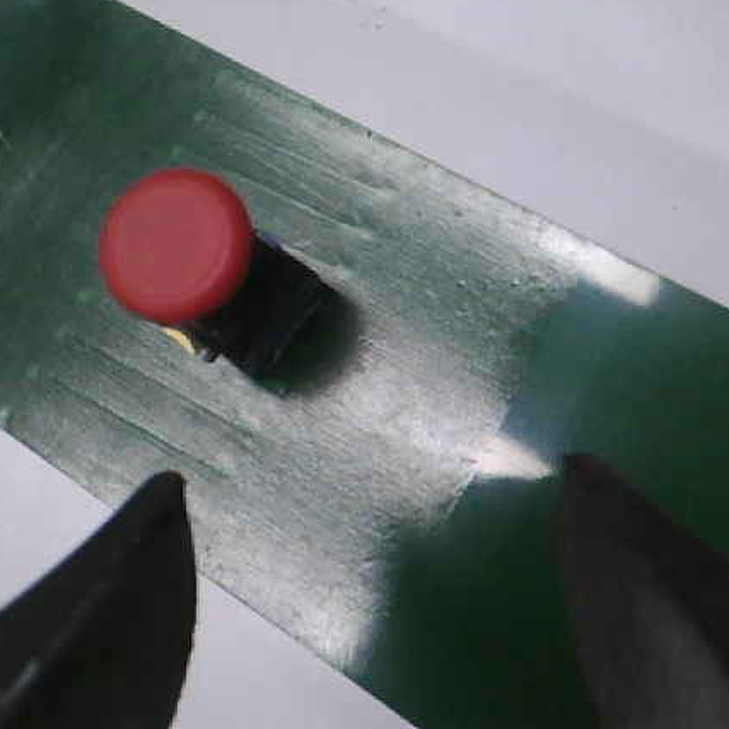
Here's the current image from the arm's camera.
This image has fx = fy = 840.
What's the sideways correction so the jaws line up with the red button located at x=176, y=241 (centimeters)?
left by 4.8
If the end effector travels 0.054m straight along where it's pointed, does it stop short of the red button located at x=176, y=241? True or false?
true
